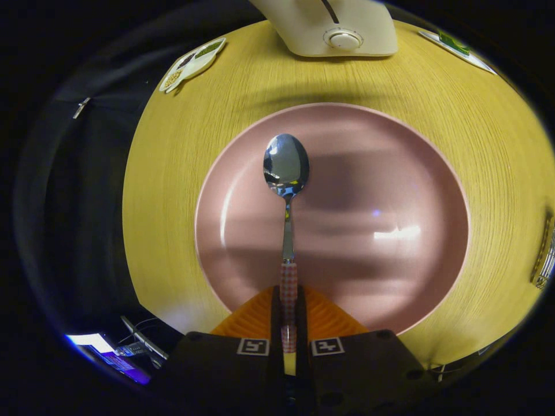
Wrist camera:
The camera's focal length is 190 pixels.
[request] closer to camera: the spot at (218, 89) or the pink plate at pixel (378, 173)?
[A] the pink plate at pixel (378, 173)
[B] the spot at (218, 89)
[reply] [A] the pink plate at pixel (378, 173)
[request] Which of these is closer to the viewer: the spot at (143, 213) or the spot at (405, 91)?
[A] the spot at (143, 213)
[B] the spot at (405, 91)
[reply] [B] the spot at (405, 91)
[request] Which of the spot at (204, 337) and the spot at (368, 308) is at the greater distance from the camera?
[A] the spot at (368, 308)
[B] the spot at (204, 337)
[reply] [A] the spot at (368, 308)
